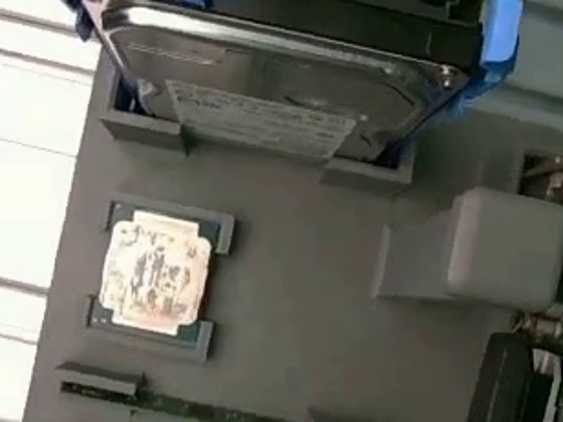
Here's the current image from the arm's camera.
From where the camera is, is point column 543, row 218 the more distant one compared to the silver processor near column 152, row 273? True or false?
False

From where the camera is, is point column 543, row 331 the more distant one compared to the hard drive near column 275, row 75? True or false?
True

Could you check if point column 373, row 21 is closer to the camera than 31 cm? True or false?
True

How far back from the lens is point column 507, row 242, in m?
It's roughly 0.187 m from the lens.

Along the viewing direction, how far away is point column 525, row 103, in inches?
Depth: 13.5 in.

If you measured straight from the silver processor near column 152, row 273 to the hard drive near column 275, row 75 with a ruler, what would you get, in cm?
That's roughly 13.0 cm.

